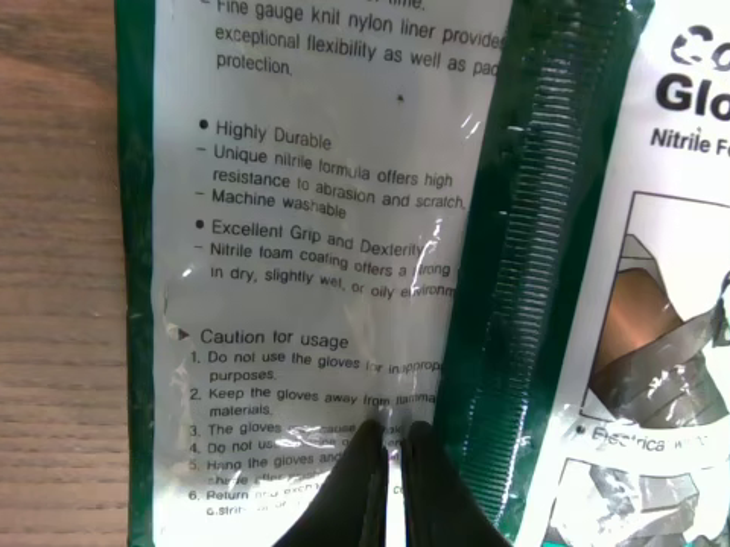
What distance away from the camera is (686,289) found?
0.08 meters

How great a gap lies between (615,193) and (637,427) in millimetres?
41

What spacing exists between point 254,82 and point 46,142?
39mm

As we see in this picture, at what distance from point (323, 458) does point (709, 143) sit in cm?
8.2

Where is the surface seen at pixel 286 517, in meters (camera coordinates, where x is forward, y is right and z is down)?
(0.094, -0.015, 0.046)

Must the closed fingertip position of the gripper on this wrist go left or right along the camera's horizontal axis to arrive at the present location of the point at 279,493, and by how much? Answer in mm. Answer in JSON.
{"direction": "left", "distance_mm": 20}

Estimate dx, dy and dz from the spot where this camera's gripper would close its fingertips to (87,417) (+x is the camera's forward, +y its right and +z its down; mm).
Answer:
(1, -57, -7)

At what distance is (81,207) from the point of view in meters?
0.09

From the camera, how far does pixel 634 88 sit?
71 millimetres

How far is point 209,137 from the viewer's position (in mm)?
76

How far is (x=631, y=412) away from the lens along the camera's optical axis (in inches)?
3.20

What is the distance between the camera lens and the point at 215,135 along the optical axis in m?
0.08

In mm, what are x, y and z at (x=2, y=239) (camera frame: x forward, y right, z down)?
(87, -62, -6)

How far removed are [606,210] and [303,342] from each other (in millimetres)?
53

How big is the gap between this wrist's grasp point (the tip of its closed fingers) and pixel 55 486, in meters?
0.07

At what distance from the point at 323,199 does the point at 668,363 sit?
0.06m

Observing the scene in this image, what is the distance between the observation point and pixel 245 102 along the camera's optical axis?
0.07 m

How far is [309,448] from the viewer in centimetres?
8.9

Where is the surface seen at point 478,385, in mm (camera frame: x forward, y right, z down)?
(84, 20, 19)

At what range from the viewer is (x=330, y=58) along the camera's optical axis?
73 mm

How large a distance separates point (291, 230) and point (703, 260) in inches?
2.65
